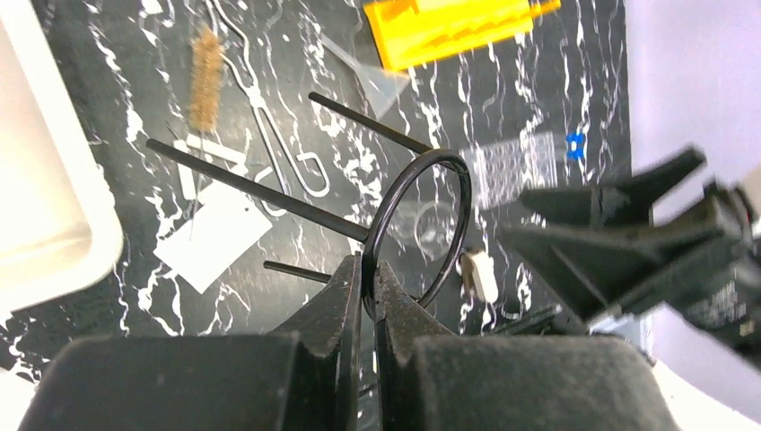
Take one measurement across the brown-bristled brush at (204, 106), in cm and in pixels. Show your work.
True size ≈ 12.0 cm
Edge pixels: (202, 153), (208, 27)
Apparent size = √((208 − 202)² + (153 − 27)²) = 126 px
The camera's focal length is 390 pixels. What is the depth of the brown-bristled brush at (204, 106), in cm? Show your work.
Depth = focal length × true size ÷ apparent size = 390 × 12.0 ÷ 126 = 37.1 cm
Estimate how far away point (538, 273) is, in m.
0.261
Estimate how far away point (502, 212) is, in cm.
54.7
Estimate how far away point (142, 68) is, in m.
0.346
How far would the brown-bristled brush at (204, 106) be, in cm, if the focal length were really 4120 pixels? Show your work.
Depth = focal length × true size ÷ apparent size = 4120 × 12.0 ÷ 126 = 392.4 cm
